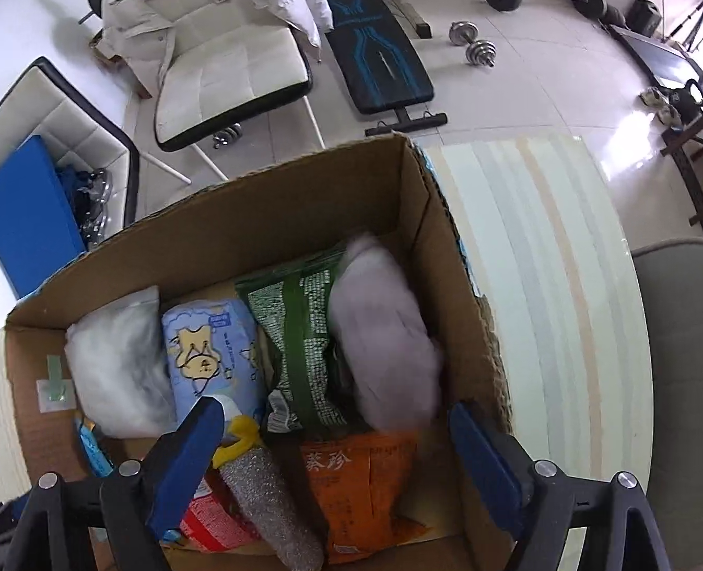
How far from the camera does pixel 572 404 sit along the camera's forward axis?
0.203m

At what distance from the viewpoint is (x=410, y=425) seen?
17.7 cm

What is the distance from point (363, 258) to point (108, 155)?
898 mm

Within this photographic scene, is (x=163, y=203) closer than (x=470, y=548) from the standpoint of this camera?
No

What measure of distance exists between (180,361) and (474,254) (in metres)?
0.232

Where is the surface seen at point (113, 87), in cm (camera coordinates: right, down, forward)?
(-116.8, -104.6, 105.3)

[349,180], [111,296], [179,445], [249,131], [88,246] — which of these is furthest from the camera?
[249,131]

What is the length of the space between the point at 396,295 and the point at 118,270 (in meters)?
0.170

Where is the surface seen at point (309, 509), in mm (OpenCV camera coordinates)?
(-29, 166, 196)

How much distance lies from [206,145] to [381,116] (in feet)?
2.270

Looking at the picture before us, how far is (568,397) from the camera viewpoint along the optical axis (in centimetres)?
20.5

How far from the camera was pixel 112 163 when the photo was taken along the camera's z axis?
67.8 centimetres

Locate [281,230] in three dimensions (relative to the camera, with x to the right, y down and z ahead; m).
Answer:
(-0.040, -0.032, 0.182)

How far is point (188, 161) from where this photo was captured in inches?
44.83

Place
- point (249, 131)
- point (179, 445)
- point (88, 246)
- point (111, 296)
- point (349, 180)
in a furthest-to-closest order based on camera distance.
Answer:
point (249, 131) > point (88, 246) > point (111, 296) > point (349, 180) > point (179, 445)

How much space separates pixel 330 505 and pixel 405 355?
10.8 centimetres

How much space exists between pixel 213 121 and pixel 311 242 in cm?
67.7

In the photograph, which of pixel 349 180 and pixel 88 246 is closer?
pixel 349 180

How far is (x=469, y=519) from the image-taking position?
6.72 inches

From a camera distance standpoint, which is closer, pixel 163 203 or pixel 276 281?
pixel 276 281

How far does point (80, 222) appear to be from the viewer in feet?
2.047

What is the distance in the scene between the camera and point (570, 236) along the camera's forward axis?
0.227 meters

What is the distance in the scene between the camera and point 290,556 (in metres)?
0.159
